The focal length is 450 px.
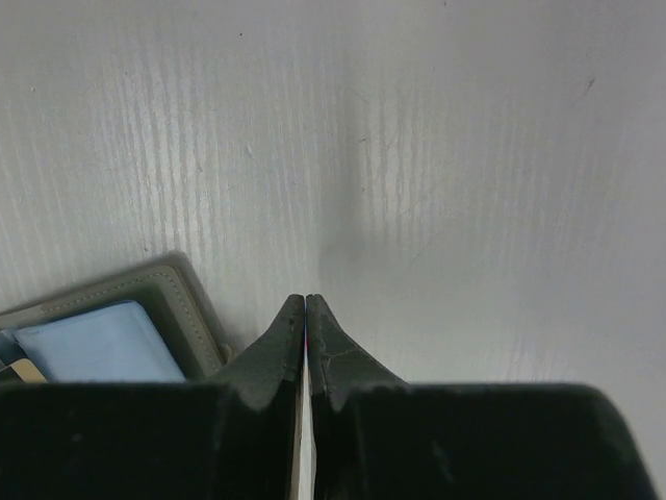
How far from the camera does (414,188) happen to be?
0.535ft

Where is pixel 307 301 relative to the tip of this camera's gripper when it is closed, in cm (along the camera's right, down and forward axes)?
(0.2, -0.2, -1.6)

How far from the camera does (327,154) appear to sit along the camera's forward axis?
0.157 meters

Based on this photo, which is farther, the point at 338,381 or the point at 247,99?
the point at 247,99

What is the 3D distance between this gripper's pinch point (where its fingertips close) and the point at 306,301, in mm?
14

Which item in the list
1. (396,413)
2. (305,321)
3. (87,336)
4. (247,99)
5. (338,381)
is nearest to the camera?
(396,413)

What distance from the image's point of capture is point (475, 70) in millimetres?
148

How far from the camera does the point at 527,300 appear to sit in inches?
7.19

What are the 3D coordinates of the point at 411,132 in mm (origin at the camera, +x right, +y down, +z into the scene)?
(27, -40, 155)

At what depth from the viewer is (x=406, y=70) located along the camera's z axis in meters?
0.147

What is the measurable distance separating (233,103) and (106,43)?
0.044 metres

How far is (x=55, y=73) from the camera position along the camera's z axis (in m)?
0.142

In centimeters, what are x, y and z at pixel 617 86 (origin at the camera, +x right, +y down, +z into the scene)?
(9.4, -5.4, 15.3)

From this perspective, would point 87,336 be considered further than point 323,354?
Yes

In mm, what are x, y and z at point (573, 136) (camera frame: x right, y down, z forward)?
(83, -39, 158)

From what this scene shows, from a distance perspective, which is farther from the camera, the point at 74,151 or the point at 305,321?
the point at 74,151

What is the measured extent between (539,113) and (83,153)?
0.516ft

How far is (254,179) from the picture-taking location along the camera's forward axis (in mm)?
159

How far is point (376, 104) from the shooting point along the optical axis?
5.95 inches

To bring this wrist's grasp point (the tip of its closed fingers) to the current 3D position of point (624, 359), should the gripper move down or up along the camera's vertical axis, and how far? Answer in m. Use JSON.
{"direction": "down", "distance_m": 0.029}

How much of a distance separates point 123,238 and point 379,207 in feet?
0.316

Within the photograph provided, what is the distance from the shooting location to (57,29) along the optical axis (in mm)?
138

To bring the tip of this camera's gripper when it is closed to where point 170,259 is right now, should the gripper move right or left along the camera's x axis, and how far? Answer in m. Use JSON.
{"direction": "left", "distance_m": 0.053}

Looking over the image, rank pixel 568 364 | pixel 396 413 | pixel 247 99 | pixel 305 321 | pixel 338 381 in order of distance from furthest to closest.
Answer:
pixel 568 364 > pixel 247 99 > pixel 305 321 > pixel 338 381 > pixel 396 413

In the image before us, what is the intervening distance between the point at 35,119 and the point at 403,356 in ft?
0.539

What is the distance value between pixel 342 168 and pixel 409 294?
0.057m

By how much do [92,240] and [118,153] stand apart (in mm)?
36
